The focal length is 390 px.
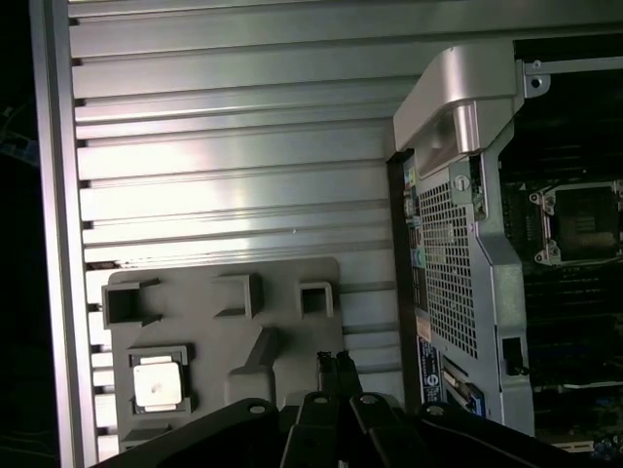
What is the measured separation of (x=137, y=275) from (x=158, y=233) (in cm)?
4.4

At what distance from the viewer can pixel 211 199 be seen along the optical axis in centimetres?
37.1

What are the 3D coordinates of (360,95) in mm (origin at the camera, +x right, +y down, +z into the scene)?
(49, -141, 371)

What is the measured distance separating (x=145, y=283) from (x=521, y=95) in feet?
1.038

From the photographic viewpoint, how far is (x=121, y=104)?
372 millimetres

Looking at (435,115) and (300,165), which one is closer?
(435,115)

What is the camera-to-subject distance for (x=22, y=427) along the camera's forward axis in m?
1.193

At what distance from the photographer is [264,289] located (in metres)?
0.366

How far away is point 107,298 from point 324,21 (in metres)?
0.325

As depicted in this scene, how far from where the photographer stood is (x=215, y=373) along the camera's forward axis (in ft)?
1.190

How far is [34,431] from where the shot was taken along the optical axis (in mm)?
1193

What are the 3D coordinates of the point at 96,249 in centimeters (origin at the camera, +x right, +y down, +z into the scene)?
(-20.6, 0.7, 37.1)

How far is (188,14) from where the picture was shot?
37.2cm

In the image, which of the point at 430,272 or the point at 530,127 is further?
the point at 530,127

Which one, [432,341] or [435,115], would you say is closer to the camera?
[435,115]

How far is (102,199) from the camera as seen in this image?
371 mm

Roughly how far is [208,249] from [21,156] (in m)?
1.167
